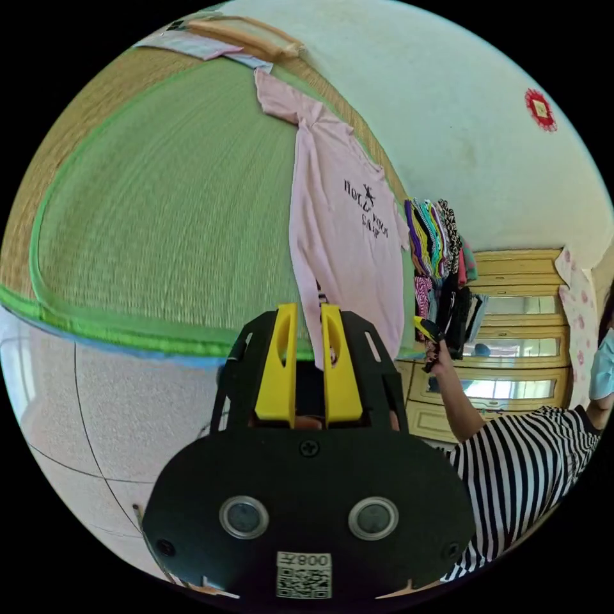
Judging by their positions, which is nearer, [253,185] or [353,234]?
[253,185]

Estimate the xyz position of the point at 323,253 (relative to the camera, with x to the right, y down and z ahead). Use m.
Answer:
(0.030, -0.127, 0.368)

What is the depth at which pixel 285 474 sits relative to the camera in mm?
40

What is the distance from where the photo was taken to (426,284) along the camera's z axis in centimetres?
113.9

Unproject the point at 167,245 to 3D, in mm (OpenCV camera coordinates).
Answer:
(-170, -82, 167)

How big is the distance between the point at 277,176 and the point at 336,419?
0.374 metres

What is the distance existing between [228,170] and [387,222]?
0.666 meters

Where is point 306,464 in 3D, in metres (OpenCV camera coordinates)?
(-0.001, 0.045, 0.043)

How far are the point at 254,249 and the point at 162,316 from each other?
16.1 centimetres

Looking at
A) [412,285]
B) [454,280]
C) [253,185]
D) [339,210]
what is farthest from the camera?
[454,280]

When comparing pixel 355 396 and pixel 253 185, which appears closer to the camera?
pixel 355 396

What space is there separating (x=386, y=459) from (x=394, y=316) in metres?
0.732

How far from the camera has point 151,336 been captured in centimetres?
15.5

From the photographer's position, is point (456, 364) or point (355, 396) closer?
point (355, 396)

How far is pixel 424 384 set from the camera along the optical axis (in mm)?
1721

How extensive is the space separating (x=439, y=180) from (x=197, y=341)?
1.600 m

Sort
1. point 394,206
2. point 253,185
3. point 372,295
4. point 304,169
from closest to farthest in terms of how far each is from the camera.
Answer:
point 253,185 < point 304,169 < point 372,295 < point 394,206

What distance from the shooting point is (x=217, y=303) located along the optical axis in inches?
8.54

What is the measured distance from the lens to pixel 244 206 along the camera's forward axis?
0.793ft

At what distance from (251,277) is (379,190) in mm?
727

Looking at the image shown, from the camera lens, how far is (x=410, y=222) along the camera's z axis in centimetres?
99.6

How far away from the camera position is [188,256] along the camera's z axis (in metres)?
0.189

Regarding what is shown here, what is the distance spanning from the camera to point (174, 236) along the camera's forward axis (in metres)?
0.172
